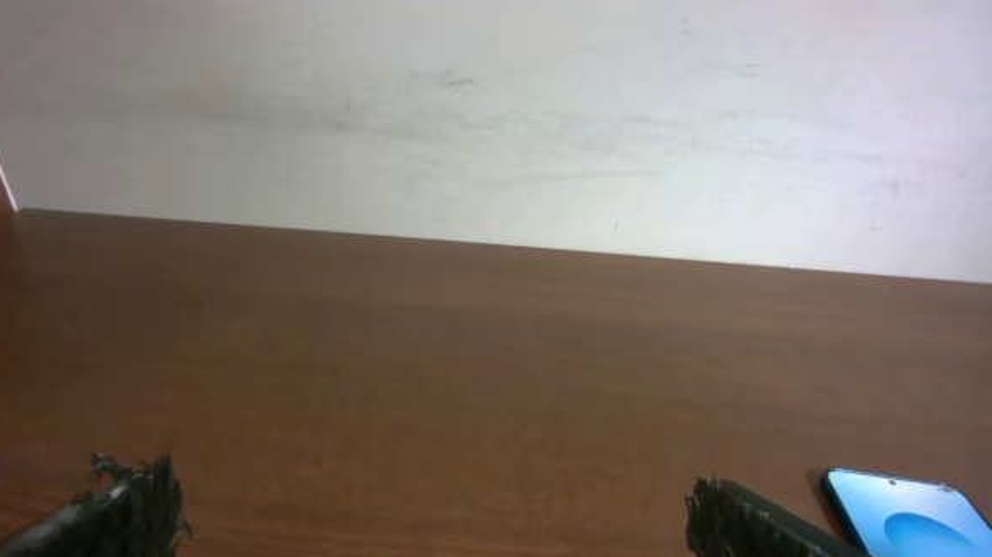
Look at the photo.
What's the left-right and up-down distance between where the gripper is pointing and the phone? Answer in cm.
26.1 centimeters right, 17.0 centimeters down
